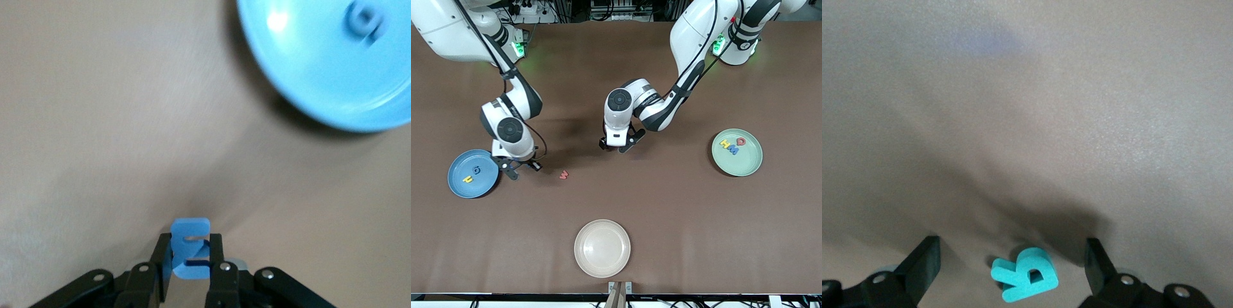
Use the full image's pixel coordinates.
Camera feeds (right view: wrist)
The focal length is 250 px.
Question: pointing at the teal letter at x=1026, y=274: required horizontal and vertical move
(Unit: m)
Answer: right 0.008, then down 0.001

